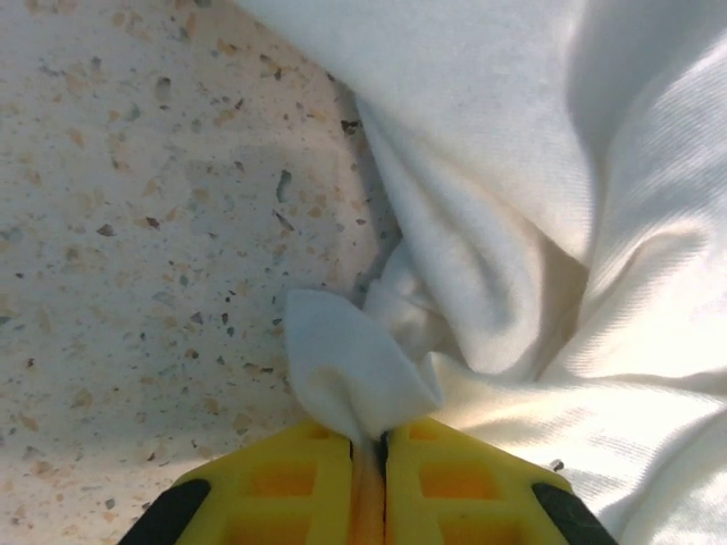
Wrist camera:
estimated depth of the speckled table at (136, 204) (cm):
8
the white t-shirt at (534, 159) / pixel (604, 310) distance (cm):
4
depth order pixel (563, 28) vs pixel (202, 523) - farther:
pixel (563, 28)
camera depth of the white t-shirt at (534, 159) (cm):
9
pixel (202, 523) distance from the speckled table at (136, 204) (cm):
6
